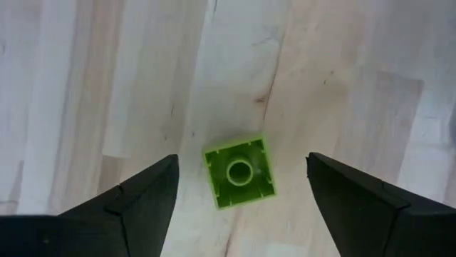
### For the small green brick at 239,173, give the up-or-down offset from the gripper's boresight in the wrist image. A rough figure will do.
down by 0.01 m

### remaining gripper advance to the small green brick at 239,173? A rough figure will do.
0.01 m

